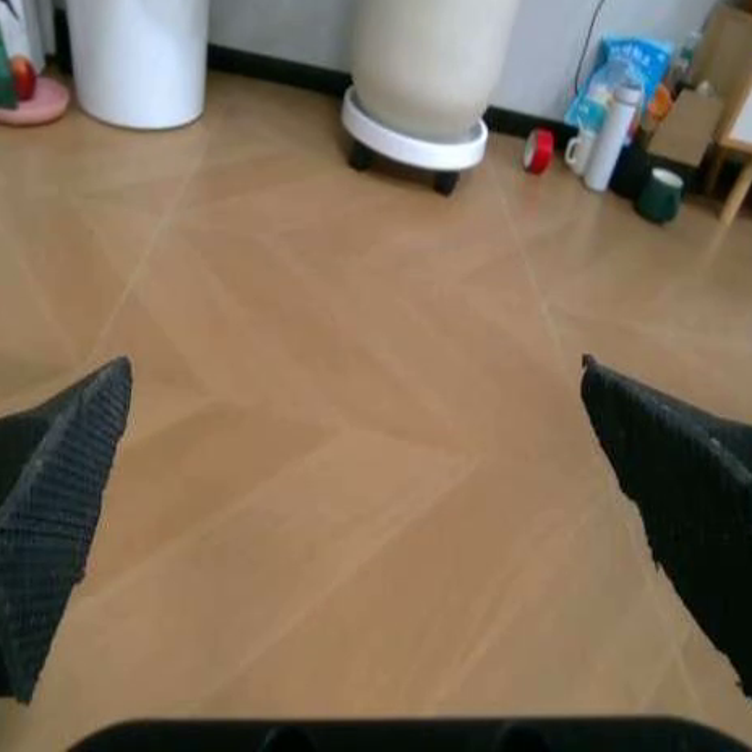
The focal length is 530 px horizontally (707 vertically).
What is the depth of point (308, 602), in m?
0.611
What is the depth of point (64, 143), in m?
1.258
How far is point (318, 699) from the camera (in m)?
0.543
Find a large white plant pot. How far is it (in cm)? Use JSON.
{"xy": [136, 23], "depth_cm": 124.1}
